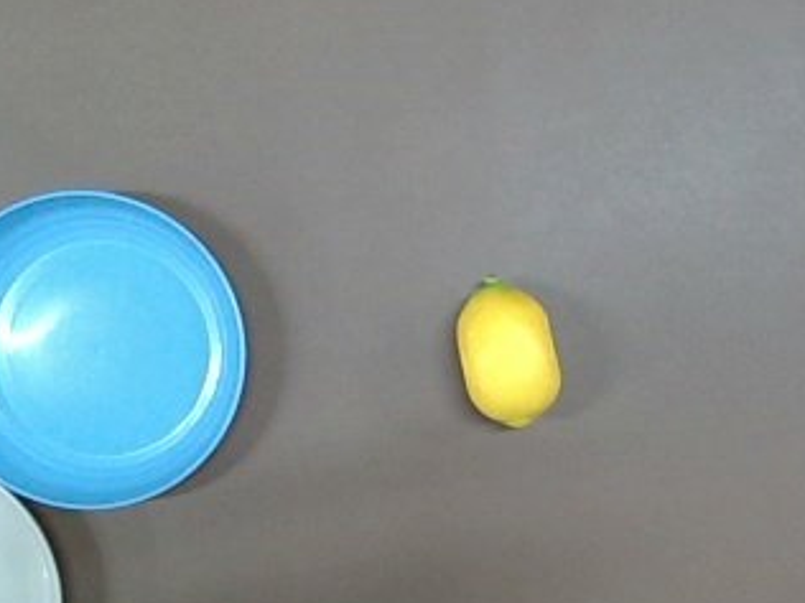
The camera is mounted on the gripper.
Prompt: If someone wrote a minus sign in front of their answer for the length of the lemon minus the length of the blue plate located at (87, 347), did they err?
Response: No

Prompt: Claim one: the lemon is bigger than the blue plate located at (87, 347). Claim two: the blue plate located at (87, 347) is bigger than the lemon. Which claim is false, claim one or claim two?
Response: Claim one

